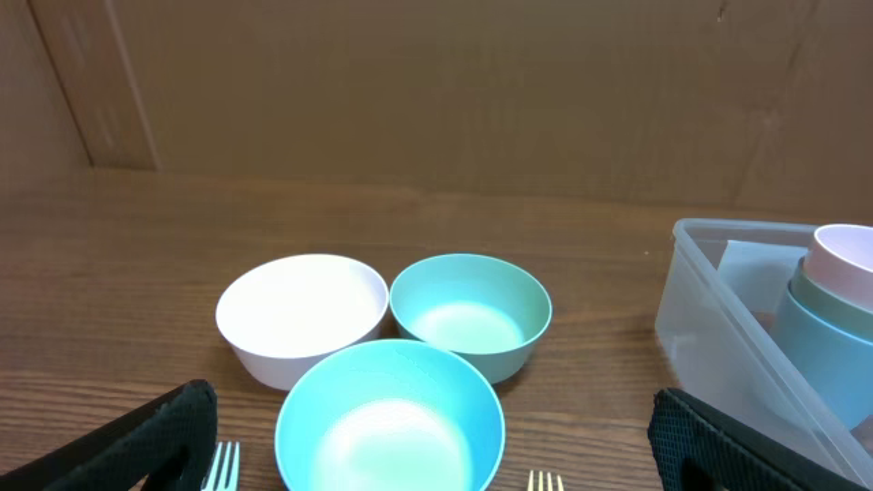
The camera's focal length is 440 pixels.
How far forward along the approach axis does the blue cup at column 828, row 353 sit relative to the gripper's fingertips?
[A] 23.2 cm
[B] 13.4 cm
B
What's the approach-axis offset to the pale pink cup at column 838, row 263 from the fingertips?
[A] 27.6 cm
[B] 14.6 cm
[C] 4.1 cm
[D] 7.7 cm
B
to reach the blue bowl at column 389, row 424 the gripper should move how much each direction in its frame
[A] right by 3.0 cm, up by 15.1 cm, forward by 13.0 cm
[B] left by 3.0 cm, down by 15.1 cm, forward by 13.0 cm
[C] left by 3.0 cm, up by 15.1 cm, forward by 13.0 cm
[D] right by 3.0 cm, down by 15.1 cm, forward by 13.0 cm
B
Should the TCP slide left or right to align with the blue cup at column 828, row 353?
[A] left
[B] right
B
How far do the fingertips need to slide left or right to match up with the green cup at column 471, row 304?
[A] left by 2.9 cm
[B] right by 2.9 cm
B
